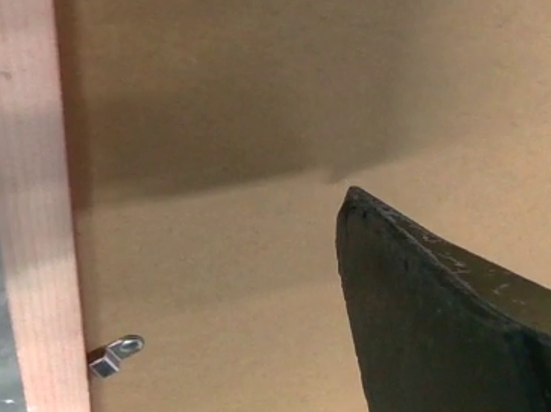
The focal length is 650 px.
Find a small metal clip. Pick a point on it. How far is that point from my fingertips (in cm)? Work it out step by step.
Where the fingertips would meet: pixel (161, 195), depth: about 14.9 cm
Small metal clip: pixel (103, 359), depth: about 18.0 cm
Ahead = object depth - fingertip depth = 18.0 - 14.9 = 3.1 cm
Right of the fingertips: about -1.8 cm
Down from the fingertips: about 4.9 cm
Total distance = sqrt(ahead^2 + right^2 + down^2) = sqrt(3.1^2 + (-1.8)^2 + 4.9^2) = 6.1 cm
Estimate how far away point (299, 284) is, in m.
0.185
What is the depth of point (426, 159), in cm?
17.1
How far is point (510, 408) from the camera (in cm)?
6.9
